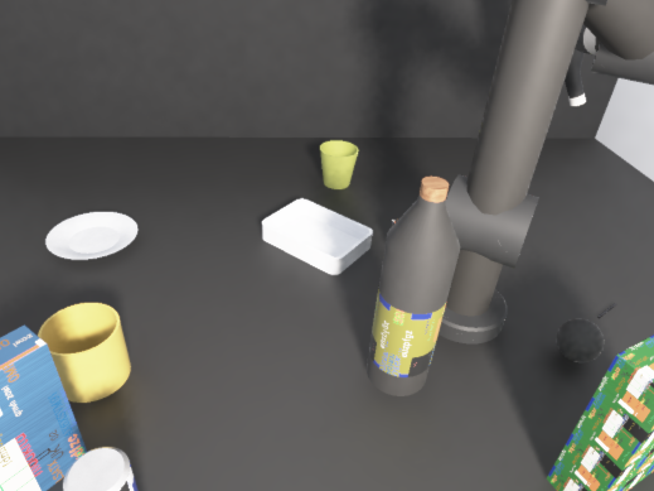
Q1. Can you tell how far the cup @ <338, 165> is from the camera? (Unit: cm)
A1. Looks like 110.2 cm.

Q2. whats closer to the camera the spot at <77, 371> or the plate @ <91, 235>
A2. Looks like the spot at <77, 371>.

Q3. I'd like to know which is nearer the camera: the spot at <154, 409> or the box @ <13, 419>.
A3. The box @ <13, 419>.

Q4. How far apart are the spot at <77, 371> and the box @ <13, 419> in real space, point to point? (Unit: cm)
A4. I get 13.3 cm.

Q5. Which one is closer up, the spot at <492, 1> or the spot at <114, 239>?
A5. The spot at <114, 239> is closer to the camera.

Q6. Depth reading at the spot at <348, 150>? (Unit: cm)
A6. The depth is 115.5 cm.

